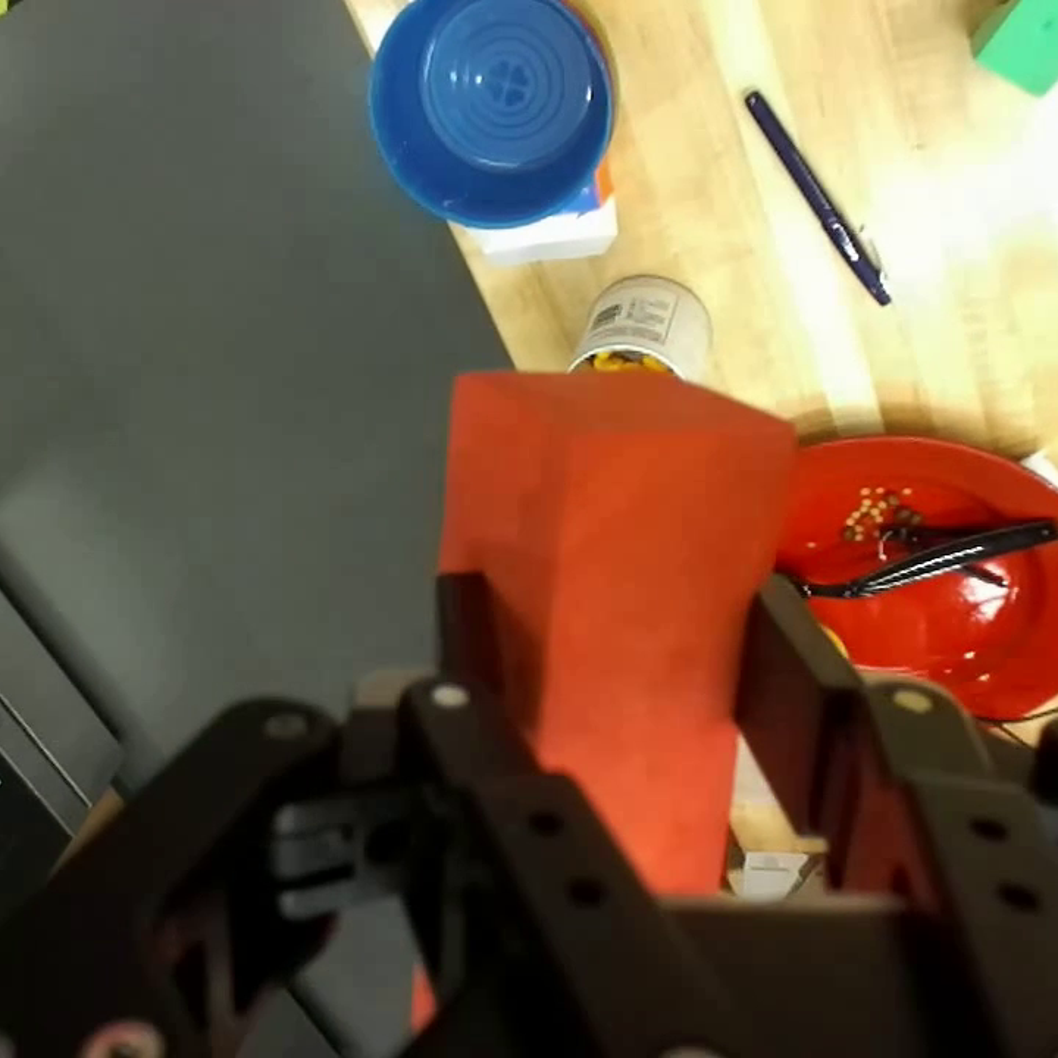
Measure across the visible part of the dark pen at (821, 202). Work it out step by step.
Physical span ≈ 14.1 cm
Edge pixels: (745, 96), (891, 300)
Apparent span = √((891 − 745)² + (300 − 96)²) = 251 px
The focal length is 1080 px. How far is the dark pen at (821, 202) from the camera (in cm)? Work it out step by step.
Distance = focal length × physical span ÷ apparent span = 1080 × 14.1 ÷ 251 = 60.7 cm
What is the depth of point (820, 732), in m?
0.13
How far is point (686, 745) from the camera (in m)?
0.16
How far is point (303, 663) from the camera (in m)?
2.58
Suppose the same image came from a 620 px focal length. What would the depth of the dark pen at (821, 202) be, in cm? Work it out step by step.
Distance = focal length × physical span ÷ apparent span = 620 × 14.1 ÷ 251 = 34.8 cm
